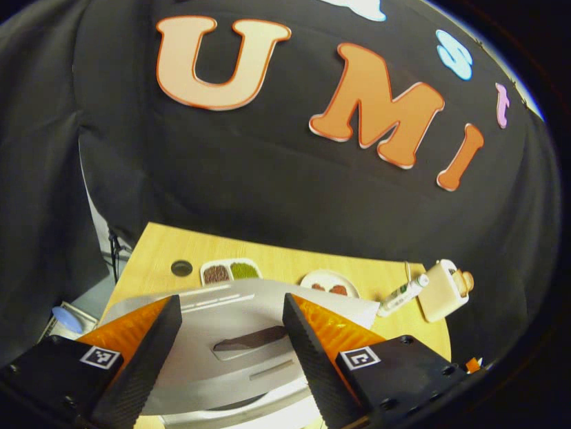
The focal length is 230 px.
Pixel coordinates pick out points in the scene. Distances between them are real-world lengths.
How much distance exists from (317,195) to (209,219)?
37.5 cm

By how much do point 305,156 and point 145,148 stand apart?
1.583 ft

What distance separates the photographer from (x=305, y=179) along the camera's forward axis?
0.62 metres

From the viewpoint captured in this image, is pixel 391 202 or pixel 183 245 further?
pixel 391 202

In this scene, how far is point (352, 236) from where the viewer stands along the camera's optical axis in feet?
2.58

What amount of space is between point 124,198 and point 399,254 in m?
1.17

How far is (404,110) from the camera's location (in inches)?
18.77

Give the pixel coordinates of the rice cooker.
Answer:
(232, 367)

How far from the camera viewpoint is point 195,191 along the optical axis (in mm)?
649

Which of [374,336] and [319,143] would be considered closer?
[374,336]

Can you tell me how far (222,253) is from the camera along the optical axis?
0.60 meters

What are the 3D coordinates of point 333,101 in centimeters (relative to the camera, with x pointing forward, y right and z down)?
(46.5, 13.3, -30.1)

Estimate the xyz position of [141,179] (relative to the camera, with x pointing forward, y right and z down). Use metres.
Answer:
(0.629, -0.489, -0.137)

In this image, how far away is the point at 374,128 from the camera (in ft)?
1.69

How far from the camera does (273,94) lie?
453 mm

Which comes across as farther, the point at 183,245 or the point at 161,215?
the point at 161,215

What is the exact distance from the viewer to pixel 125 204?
680mm

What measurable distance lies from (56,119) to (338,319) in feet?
2.53
